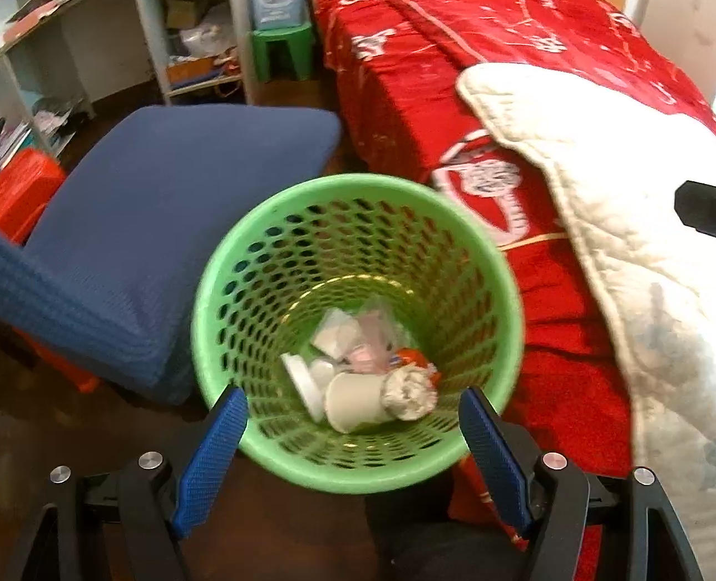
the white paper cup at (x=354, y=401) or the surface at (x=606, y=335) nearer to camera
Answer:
surface at (x=606, y=335)
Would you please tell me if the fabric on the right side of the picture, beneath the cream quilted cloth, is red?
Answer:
Yes, it is red.
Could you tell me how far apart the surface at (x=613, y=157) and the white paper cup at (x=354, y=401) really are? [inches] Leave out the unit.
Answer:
15.3
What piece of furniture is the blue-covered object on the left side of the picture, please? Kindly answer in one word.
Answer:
Chair
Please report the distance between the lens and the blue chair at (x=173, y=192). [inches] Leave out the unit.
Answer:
13.6
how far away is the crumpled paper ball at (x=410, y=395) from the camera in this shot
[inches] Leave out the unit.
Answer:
13.2
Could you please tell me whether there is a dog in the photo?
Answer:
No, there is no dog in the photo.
